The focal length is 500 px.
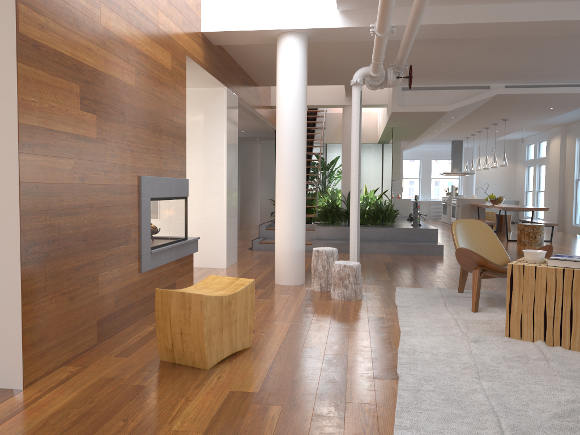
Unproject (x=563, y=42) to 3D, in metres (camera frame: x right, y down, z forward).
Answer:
(3.10, -1.99, 5.69)

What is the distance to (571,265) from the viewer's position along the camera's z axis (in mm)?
3223

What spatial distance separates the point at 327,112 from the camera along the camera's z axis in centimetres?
1353

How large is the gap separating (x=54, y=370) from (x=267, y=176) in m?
11.3

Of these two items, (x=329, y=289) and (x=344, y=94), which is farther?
(x=344, y=94)

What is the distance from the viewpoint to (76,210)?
9.63 ft

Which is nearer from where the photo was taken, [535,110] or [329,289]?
[329,289]

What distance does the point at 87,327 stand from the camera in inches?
121

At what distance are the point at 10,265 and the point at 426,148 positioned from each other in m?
16.6

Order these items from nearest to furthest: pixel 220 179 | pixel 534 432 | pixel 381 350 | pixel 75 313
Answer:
pixel 534 432
pixel 75 313
pixel 381 350
pixel 220 179

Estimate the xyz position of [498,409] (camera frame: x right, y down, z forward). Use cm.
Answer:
(95, 87, 228)

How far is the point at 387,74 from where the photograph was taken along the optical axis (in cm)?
553

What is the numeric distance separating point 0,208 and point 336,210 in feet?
23.7

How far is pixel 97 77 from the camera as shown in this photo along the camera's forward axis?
10.3 ft

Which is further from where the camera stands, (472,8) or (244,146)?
(244,146)

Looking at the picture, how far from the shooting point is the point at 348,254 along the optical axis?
7879 mm

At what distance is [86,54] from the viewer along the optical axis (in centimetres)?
301

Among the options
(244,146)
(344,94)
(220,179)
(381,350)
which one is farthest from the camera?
(244,146)

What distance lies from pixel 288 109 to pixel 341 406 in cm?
349

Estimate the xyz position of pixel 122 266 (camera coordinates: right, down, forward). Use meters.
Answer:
(-1.17, 0.34, 3.52)

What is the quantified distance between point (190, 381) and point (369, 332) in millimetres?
1439

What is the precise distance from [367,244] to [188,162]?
328 centimetres

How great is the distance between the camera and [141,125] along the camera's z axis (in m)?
3.79
